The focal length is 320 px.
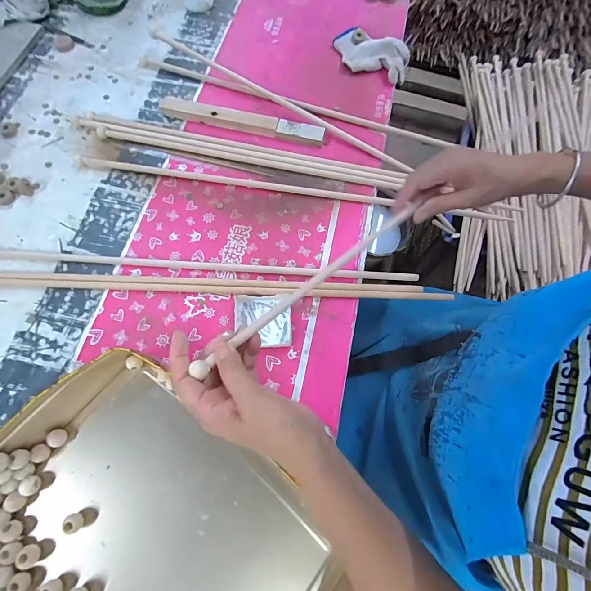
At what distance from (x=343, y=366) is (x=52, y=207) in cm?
51.2

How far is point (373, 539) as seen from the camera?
0.837 ft

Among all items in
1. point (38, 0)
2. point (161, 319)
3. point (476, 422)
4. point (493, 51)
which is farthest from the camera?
point (493, 51)

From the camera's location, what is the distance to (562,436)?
211mm

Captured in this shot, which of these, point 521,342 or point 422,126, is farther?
point 422,126

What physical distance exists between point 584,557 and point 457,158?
34.8 centimetres

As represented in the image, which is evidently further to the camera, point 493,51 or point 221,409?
point 493,51

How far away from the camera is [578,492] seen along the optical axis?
18.6 cm

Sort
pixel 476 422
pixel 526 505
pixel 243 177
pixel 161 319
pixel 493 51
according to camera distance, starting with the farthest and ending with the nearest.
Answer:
pixel 493 51, pixel 243 177, pixel 161 319, pixel 476 422, pixel 526 505

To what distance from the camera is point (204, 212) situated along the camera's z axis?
0.507m

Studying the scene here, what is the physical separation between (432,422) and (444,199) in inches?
10.07

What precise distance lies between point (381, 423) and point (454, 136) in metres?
1.338

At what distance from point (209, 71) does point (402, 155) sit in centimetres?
69.4

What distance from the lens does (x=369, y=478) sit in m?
0.435

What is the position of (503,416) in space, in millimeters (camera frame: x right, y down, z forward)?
(146, 85, 225)

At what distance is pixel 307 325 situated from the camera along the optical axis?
445 mm

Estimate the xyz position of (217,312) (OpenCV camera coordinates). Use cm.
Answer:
(-10.9, 2.4, 45.1)

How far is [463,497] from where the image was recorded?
0.256 metres

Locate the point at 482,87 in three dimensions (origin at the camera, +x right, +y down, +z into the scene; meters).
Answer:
(0.502, -0.557, 0.861)

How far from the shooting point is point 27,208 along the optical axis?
505 millimetres

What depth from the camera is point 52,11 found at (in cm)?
65.9

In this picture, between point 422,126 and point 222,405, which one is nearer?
point 222,405

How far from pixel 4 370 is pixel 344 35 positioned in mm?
799
